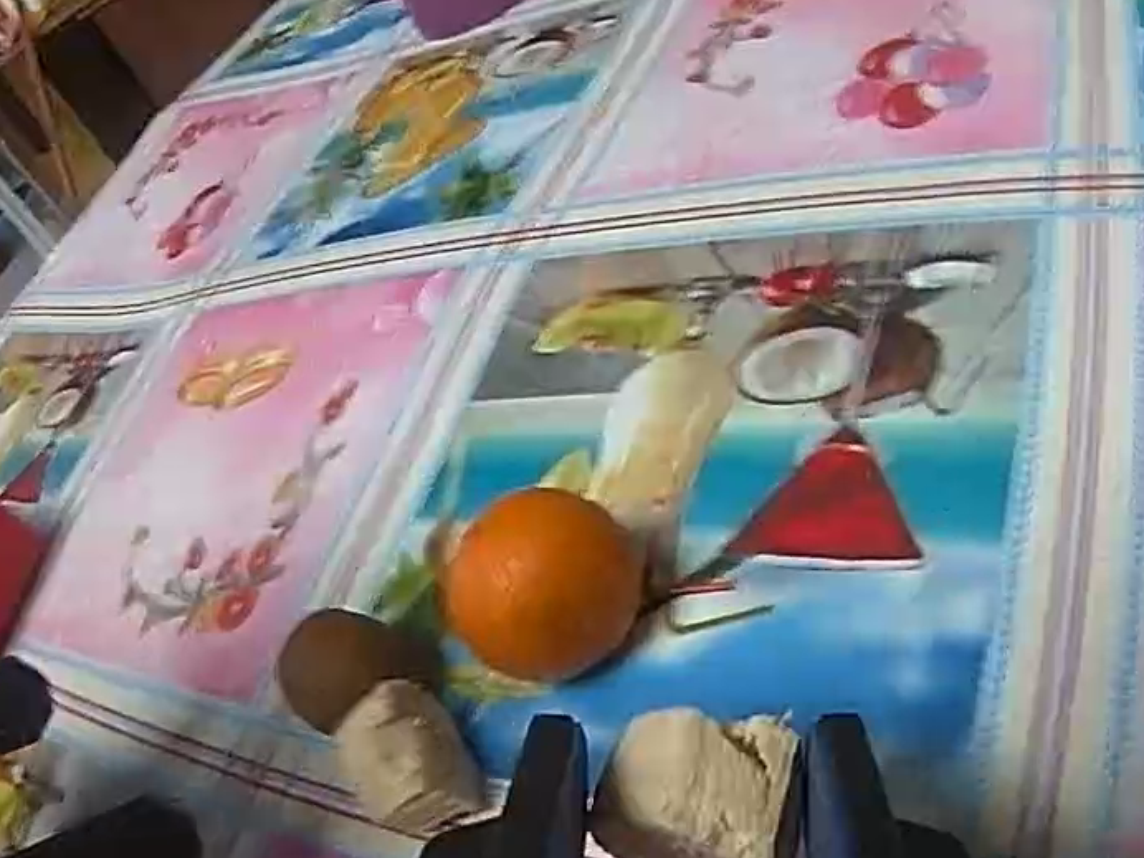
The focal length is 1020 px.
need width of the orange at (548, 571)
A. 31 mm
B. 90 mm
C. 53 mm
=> A.
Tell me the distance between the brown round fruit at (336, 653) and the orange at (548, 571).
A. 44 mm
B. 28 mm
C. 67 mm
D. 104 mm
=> A.
